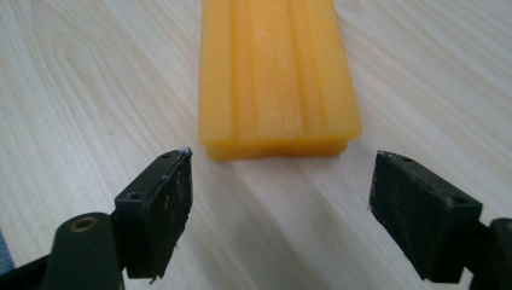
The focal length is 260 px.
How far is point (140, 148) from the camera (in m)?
0.142
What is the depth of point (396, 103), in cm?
15.3
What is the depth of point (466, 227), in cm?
6.3
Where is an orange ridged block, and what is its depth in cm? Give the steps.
Position in the image: (278, 106)
Edge pixels: (199, 79), (349, 79)
Size in pixels = 349 - 199 = 150 px
True size: about 7.2 cm
Distance from the camera = focal length * true size / size in pixels = 260 * 7.2 / 150 = 12.5 cm
